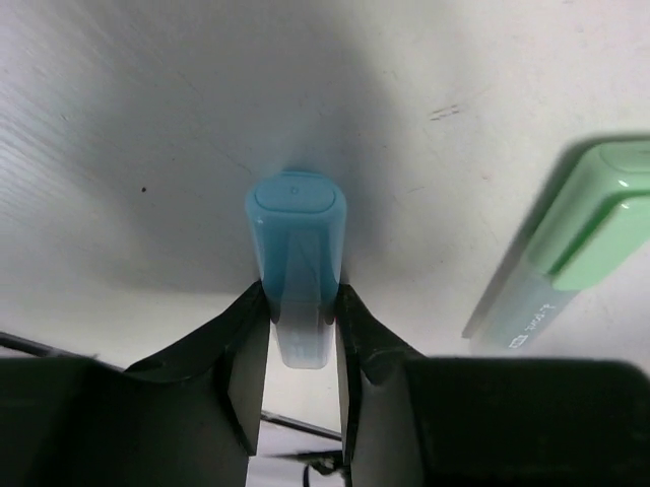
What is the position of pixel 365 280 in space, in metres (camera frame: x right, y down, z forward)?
(0.017, 0.012, 0.146)

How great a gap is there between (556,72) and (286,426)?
0.306 metres

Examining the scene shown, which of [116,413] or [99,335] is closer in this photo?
[116,413]

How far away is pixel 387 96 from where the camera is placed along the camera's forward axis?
86 millimetres

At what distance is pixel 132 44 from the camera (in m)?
0.075

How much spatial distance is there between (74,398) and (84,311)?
145 millimetres

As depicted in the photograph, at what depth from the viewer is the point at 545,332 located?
0.188 m

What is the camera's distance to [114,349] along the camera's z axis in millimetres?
192

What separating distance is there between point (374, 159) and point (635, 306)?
14.9 cm

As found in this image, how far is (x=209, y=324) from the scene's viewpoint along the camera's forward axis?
3.95 inches

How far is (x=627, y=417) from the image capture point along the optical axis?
0.101 ft

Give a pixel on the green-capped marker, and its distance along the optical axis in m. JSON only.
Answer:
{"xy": [574, 250], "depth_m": 0.108}

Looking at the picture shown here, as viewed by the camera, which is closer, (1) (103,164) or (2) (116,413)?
(2) (116,413)

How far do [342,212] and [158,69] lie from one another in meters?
0.051

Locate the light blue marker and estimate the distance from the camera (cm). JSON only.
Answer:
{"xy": [296, 227], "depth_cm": 10.2}

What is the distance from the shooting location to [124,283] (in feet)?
0.473

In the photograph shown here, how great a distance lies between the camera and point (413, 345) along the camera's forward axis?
0.196m

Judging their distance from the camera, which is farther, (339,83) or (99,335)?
(99,335)

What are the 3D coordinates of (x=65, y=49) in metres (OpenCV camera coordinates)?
(-0.048, -0.038, 0.076)
